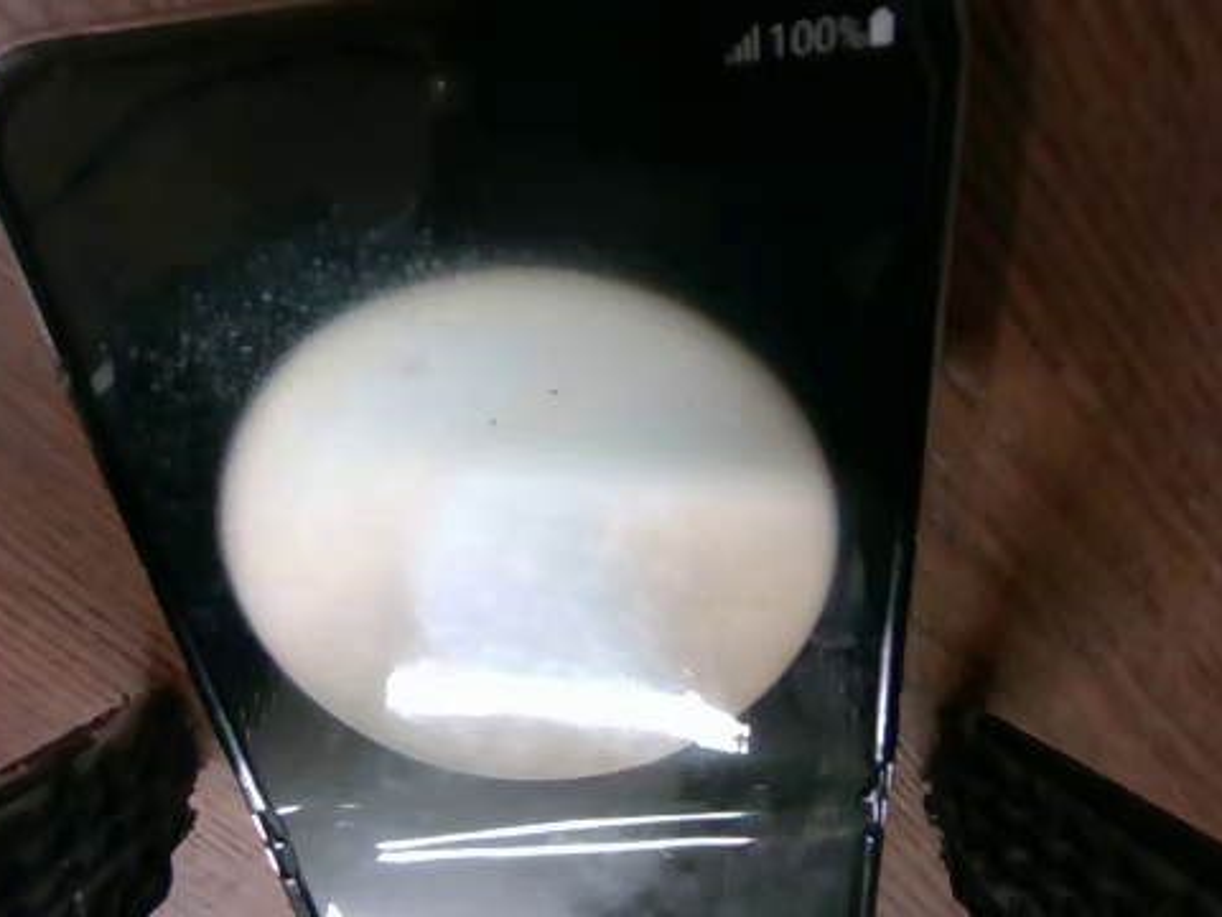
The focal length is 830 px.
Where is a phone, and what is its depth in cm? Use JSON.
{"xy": [258, 164], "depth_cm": 6.2}
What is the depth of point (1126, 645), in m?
0.092
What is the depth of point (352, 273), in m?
0.064
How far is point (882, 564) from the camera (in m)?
0.079
